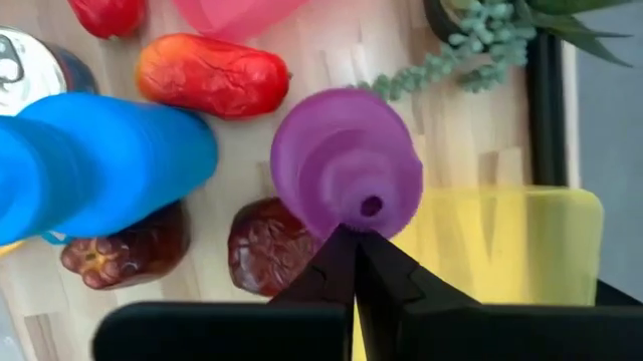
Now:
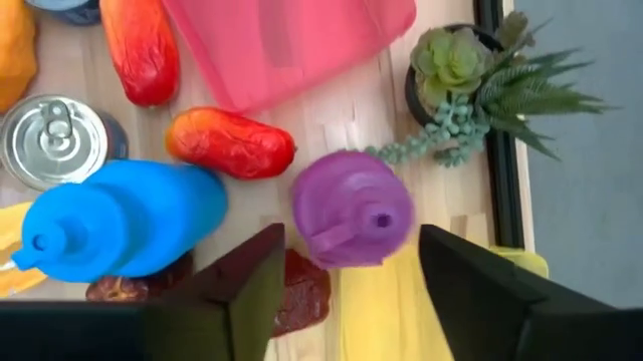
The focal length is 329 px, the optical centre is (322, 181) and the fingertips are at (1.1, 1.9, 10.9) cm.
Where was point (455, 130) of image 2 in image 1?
[489, 39]
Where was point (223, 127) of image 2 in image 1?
[198, 56]
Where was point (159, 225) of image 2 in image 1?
[114, 178]
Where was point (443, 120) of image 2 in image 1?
[473, 27]
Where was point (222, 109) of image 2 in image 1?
[197, 34]
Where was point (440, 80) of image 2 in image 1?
out of view
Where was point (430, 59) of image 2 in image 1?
out of view
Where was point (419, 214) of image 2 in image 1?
[441, 153]
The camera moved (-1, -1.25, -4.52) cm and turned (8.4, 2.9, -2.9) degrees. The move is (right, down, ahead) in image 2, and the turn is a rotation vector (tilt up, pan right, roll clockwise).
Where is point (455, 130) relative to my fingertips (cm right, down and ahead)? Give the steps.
Match in image 1: (489, 39)
Lens distortion: small
Corrected for the turn = (489, 39) rotated by (-8.4, -2.9, 2.9) degrees = (467, 103)
Parallax in y = 103 - 130 = -27 px
Pixels from centre = 103 - 181 = -78 px
Depth = (focal length * move down - pixels from centre * move ahead) / parallax = (329 * (-1.25) - (-78) * (-4.52)) / (-27) = (-411.25 - 352.56) / (-27) = -763.81 / (-27) = 28.3 cm
Right of the camera = (x - centre x) * depth / focal length = (455 - 322) * 28.3 / 329 = 11.4 cm
Down from the camera = (y - centre y) * depth / focal length = (130 - 181) * 28.3 / 329 = -4.4 cm
From the fingertips = (right, down, depth) - fingertips = (11.4, -4.4, 28.3) - (1.1, 1.9, 10.9) = (10.3, -6.3, 17.4) cm
Between the fingers? no
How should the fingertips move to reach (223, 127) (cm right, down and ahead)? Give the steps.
Match in image 1: (198, 56)
Lens distortion: small
Corrected for the turn = (198, 56) rotated by (-8.4, -2.9, 2.9) degrees = (190, 101)
Parallax in x = 190 - 223 = -33 px
Pixels from centre = 190 - 322 = -132 px
Depth = (focal length * move right - pixels from centre * move ahead) / parallax = (329 * (-1) - (-132) * (-4.52)) / (-33) = (-329 - 596.64) / (-33) = -925.64 / (-33) = 28.0 cm
Right of the camera = (x - centre x) * depth / focal length = (223 - 322) * 28.0 / 329 = -8.4 cm
Down from the camera = (y - centre y) * depth / focal length = (127 - 181) * 28.0 / 329 = -4.6 cm
From the fingertips = (right, down, depth) - fingertips = (-8.4, -4.6, 28.0) - (1.1, 1.9, 10.9) = (-9.5, -6.5, 17.1) cm
Between the fingers? no
